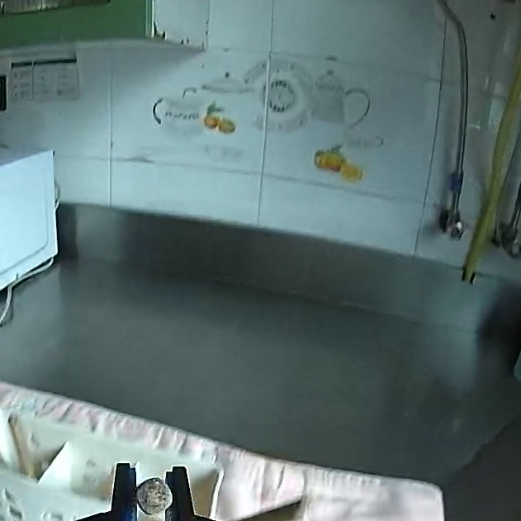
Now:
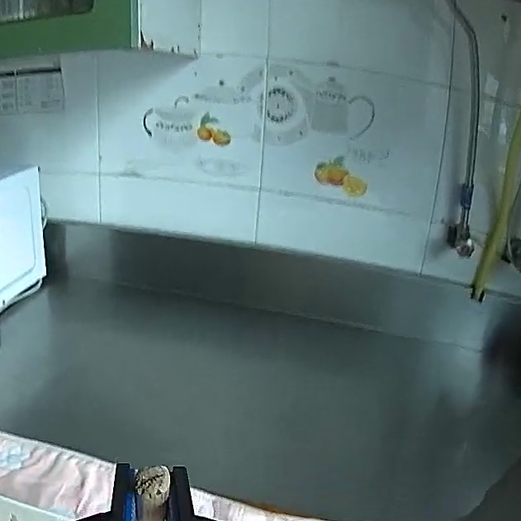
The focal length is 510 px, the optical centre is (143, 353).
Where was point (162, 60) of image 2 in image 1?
[172, 52]
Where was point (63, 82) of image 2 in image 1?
[79, 73]
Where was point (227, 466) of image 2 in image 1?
[229, 430]
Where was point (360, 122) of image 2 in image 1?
[356, 112]
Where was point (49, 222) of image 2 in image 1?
[61, 204]
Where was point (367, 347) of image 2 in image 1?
[362, 324]
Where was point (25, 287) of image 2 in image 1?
[38, 264]
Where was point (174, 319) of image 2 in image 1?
[179, 294]
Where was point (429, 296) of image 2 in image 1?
[423, 278]
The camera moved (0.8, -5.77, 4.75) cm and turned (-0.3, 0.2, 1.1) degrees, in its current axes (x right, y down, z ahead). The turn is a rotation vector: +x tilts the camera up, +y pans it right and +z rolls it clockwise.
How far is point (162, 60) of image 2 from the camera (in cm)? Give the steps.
Match in image 1: (172, 52)
Lens distortion: too large to triangulate
Depth: about 84.0 cm
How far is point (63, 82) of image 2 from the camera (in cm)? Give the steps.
Match in image 1: (79, 73)
Lens distortion: too large to triangulate
Depth: about 92.2 cm
